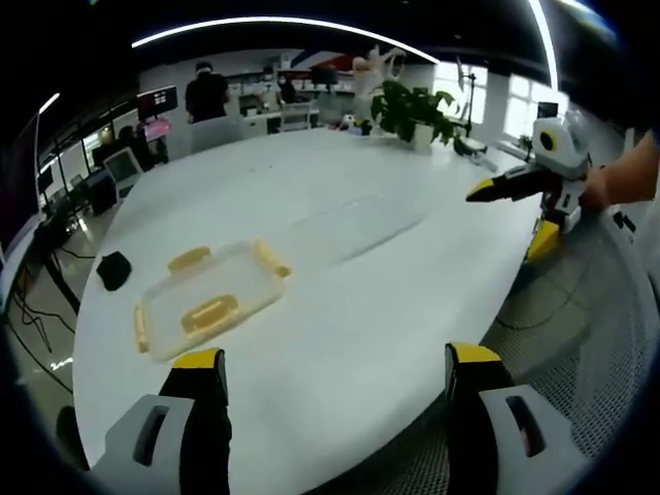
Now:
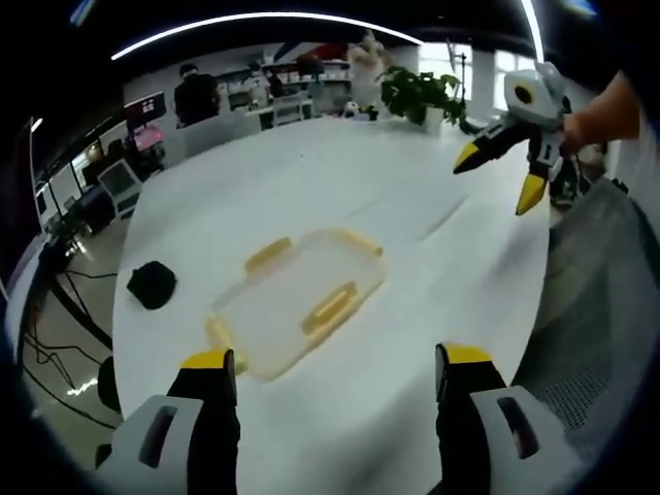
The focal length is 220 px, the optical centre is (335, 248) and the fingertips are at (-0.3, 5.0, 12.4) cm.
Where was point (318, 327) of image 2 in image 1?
[197, 328]
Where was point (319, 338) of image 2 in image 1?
[201, 339]
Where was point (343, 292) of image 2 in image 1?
[219, 302]
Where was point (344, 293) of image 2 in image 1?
[220, 303]
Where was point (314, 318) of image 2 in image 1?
[190, 319]
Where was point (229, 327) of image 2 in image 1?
[149, 316]
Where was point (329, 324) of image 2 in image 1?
[209, 328]
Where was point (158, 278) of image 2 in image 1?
[118, 266]
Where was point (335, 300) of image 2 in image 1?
[211, 308]
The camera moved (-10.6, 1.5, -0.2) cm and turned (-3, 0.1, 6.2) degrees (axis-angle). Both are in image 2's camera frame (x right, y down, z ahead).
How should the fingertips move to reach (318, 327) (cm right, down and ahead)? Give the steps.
Same point in image 1: (197, 328)
Lens distortion: too large to triangulate
Estimated depth ~ 17.1 cm
Right of the camera ~ -1.4 cm
Down from the camera ~ 6.4 cm
From the fingertips = (right, down, depth) - fingertips = (-1.4, 6.4, 17.1) - (-0.3, 5.0, 12.4) = (-1.1, 1.4, 4.7) cm
Is that point where the fingertips would close? no
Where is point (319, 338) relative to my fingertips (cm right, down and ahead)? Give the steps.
Same point in image 1: (201, 339)
Lens distortion: too large to triangulate
Estimated depth ~ 17.4 cm
Right of the camera ~ -1.4 cm
Down from the camera ~ 7.6 cm
From the fingertips = (right, down, depth) - fingertips = (-1.4, 7.6, 17.4) - (-0.3, 5.0, 12.4) = (-1.1, 2.6, 5.0) cm
Is that point where the fingertips would close? no
